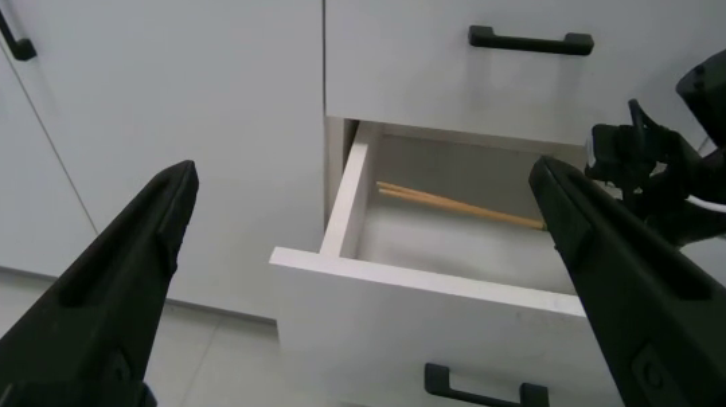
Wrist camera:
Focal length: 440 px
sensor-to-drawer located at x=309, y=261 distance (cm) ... 34
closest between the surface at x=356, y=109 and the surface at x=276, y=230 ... surface at x=356, y=109
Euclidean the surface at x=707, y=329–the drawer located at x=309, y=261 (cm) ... 28
